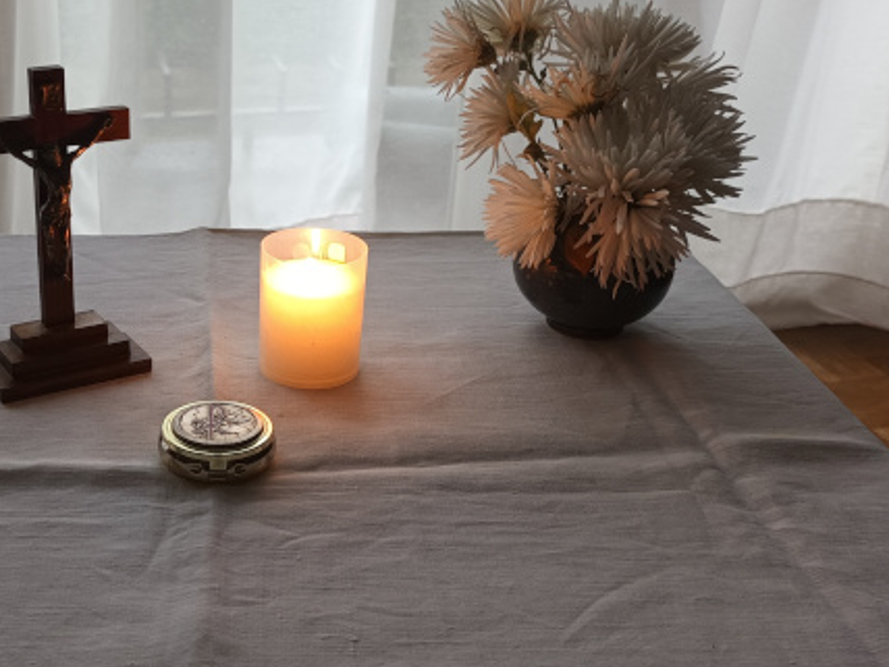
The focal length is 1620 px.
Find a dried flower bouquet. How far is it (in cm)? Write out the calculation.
Pixel: (590, 125)
Opposite edges: (453, 5), (711, 237)
Span in pixels = √((711 − 453)² + (237 − 5)²) = 347 px
Real span ≈ 22.1 cm
Depth = focal length × real span ÷ span in pixels = 1620 × 22.1 ÷ 347 = 103.2 cm
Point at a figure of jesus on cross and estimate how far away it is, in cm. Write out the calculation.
Pixel: (50, 183)
Opposite edges: (46, 67), (63, 387)
Span in pixels = √((63 − 46)² + (387 − 67)²) = 320 px
Real span ≈ 20.1 cm
Depth = focal length × real span ÷ span in pixels = 1620 × 20.1 ÷ 320 = 101.8 cm
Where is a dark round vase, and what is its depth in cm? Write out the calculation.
Pixel: (584, 296)
Opposite edges: (518, 283), (659, 304)
Span in pixels = √((659 − 518)² + (304 − 283)²) = 143 px
Real span ≈ 9.6 cm
Depth = focal length × real span ÷ span in pixels = 1620 × 9.6 ÷ 143 = 108.8 cm
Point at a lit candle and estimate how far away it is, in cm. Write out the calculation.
Pixel: (312, 306)
Opposite edges: (308, 387), (314, 229)
Span in pixels = √((314 − 308)² + (387 − 229)²) = 158 px
Real span ≈ 10.0 cm
Depth = focal length × real span ÷ span in pixels = 1620 × 10.0 ÷ 158 = 102.5 cm
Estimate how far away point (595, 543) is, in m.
0.886
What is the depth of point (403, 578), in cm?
85.5
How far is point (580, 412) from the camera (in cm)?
101.5
